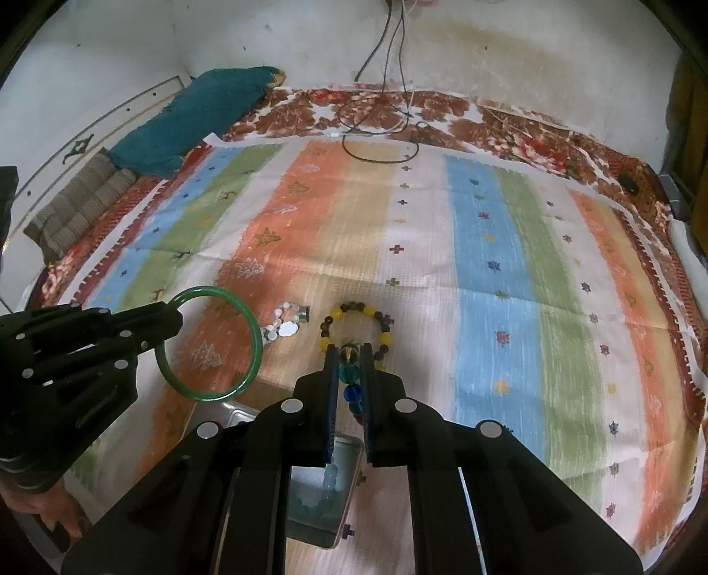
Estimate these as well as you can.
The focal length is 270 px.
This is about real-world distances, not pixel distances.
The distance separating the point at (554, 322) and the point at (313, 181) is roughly 466 mm.
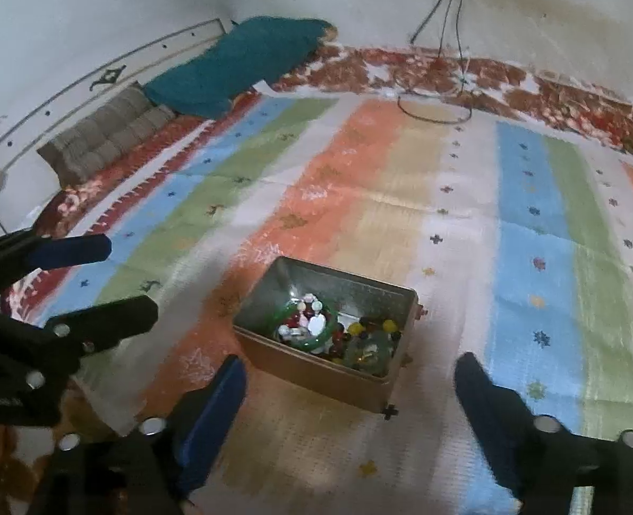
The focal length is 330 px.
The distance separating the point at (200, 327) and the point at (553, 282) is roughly 421 mm.
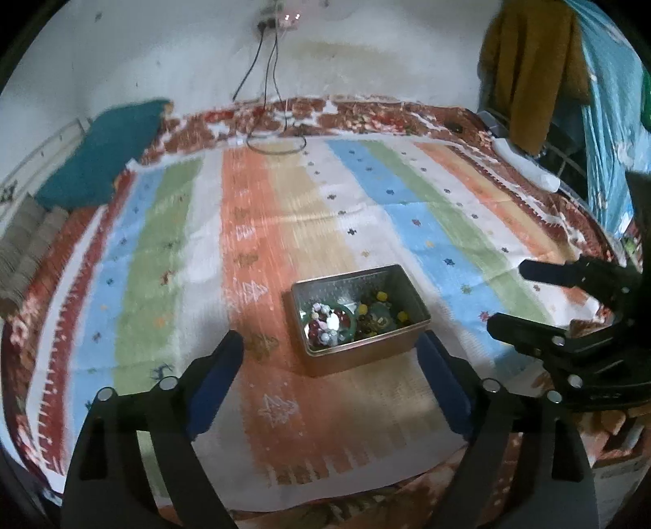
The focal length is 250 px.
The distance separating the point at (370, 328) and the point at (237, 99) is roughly 1064 mm.
